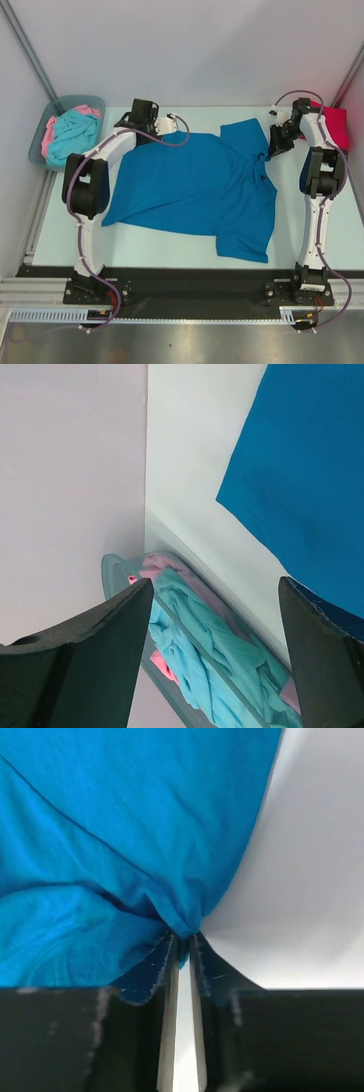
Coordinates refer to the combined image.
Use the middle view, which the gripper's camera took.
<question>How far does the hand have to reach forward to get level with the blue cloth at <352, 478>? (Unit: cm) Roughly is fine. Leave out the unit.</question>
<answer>6</answer>
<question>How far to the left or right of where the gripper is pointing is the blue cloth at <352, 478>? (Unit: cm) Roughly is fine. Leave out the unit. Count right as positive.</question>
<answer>+8</answer>
